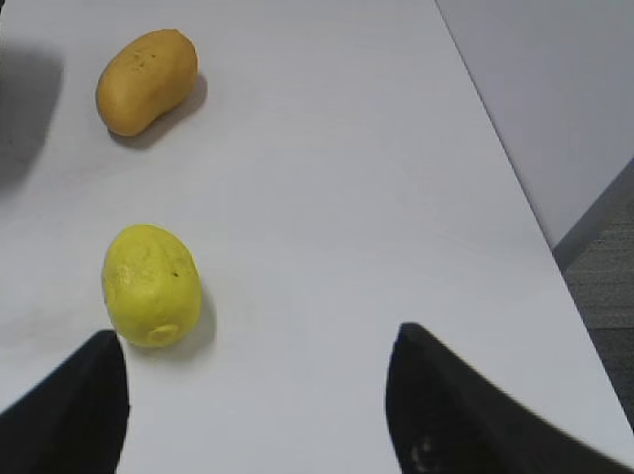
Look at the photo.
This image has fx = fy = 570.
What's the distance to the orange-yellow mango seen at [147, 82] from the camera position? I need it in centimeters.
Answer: The orange-yellow mango seen at [147, 82] sits about 46.3 centimeters away.
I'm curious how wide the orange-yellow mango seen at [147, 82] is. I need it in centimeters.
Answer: It measures about 6.4 centimeters.
